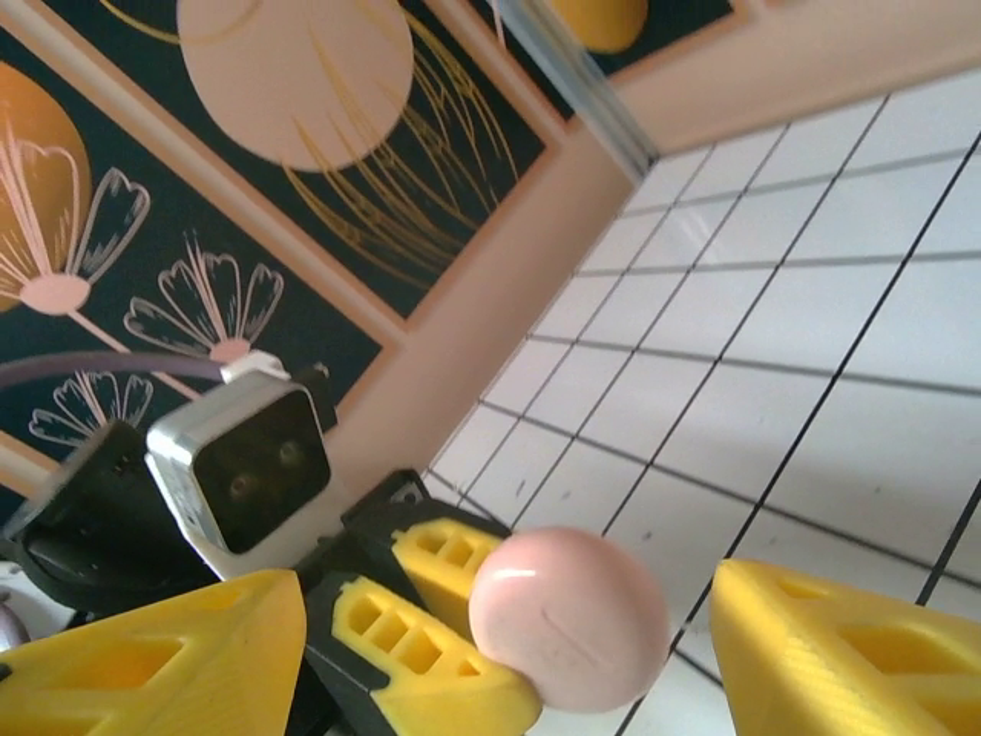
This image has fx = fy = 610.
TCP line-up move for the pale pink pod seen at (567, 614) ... Right by 0.015 meters, down by 0.037 meters.
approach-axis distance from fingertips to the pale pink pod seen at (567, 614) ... 0.030 meters.
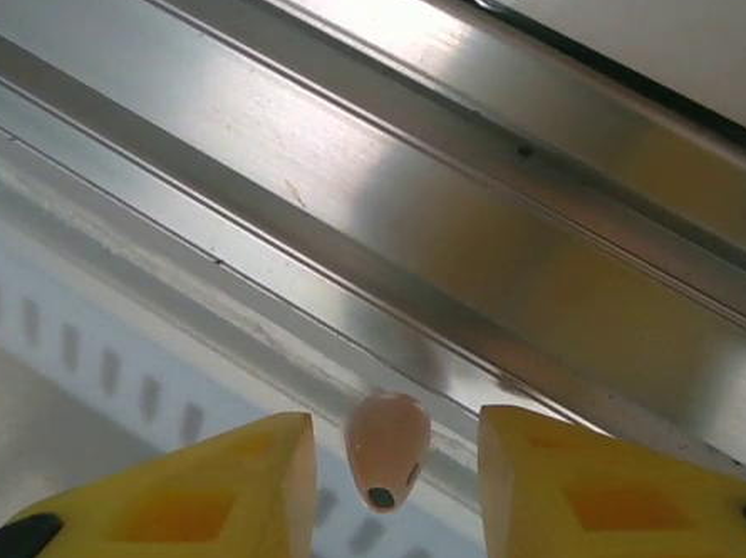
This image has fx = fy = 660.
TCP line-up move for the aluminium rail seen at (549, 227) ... Right by 0.019 meters, up by 0.032 meters.
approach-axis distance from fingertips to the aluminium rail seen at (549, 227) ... 0.006 meters.
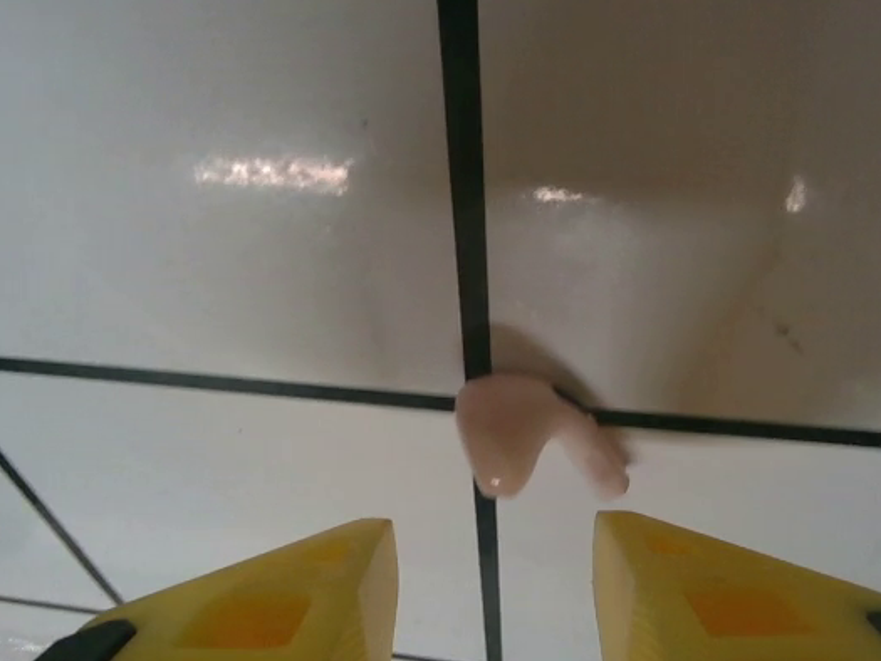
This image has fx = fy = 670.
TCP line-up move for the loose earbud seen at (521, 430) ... Right by 0.004 meters, up by 0.017 meters.
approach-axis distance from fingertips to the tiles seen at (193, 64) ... 0.007 meters.
